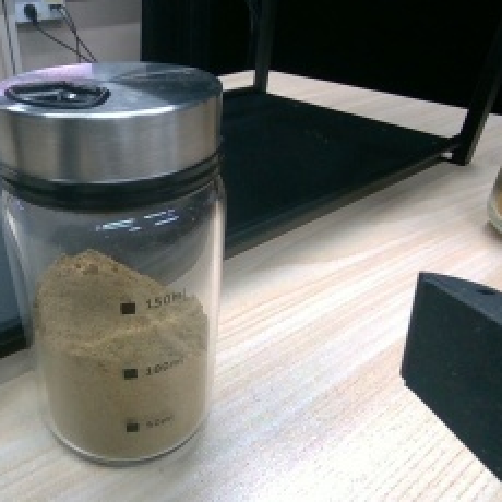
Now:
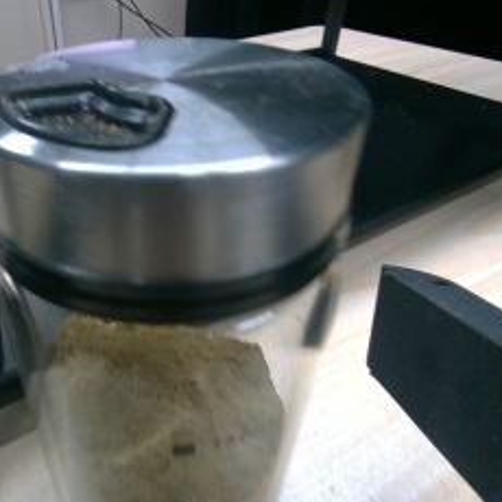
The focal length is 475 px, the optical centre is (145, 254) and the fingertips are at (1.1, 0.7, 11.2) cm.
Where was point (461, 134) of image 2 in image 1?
[366, 148]
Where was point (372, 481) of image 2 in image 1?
[284, 389]
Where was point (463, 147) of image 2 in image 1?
[366, 157]
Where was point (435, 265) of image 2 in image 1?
[340, 247]
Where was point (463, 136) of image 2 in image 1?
[367, 150]
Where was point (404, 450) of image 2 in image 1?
[308, 370]
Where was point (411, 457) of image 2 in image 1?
[313, 373]
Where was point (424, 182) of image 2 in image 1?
[333, 183]
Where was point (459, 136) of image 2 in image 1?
[363, 150]
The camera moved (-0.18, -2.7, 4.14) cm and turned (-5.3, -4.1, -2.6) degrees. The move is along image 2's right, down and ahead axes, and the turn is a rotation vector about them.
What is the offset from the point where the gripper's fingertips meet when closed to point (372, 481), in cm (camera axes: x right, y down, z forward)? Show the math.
Match in image 1: (284, 389)
Lens distortion: small
With the camera's turn undone = (284, 389) rotated by (5.3, 4.1, 2.6) degrees = (313, 352)
Disparity in y = 352 - 481 = -129 px
Pixels from centre = 352 - 254 = 98 px
Depth = (focal length * move down - pixels from centre * move ahead) / disparity = (475 * (-2.7) - 98 * 4.14) / (-129) = (-1282.5 - 405.72) / (-129) = -1688.22 / (-129) = 13.1 cm
Right of the camera = (x - centre x) * depth / focal length = (372 - 145) * 13.1 / 475 = 6.3 cm
Down from the camera = (y - centre y) * depth / focal length = (481 - 254) * 13.1 / 475 = 6.3 cm
Offset = (right, down, depth) - fingertips = (6.3, 6.3, 13.1) - (1.1, 0.7, 11.2) = (5.2, 5.6, 1.9) cm
Is that point where the fingertips would close? no
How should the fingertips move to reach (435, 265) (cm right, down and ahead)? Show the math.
Match in image 1: (340, 247)
Lens distortion: small
With the camera's turn undone = (340, 247) rotated by (5.3, 4.1, 2.6) degrees = (383, 212)
Disparity in y = 212 - 265 = -53 px
Pixels from centre = 212 - 254 = -42 px
Depth = (focal length * move down - pixels from centre * move ahead) / disparity = (475 * (-2.7) - (-42) * 4.14) / (-53) = (-1282.5 - (-173.88)) / (-53) = -1108.62 / (-53) = 20.9 cm
Right of the camera = (x - centre x) * depth / focal length = (435 - 145) * 20.9 / 475 = 12.8 cm
Down from the camera = (y - centre y) * depth / focal length = (265 - 254) * 20.9 / 475 = 0.5 cm
Offset = (right, down, depth) - fingertips = (12.8, 0.5, 20.9) - (1.1, 0.7, 11.2) = (11.7, -0.2, 9.7) cm
Is that point where the fingertips would close? no
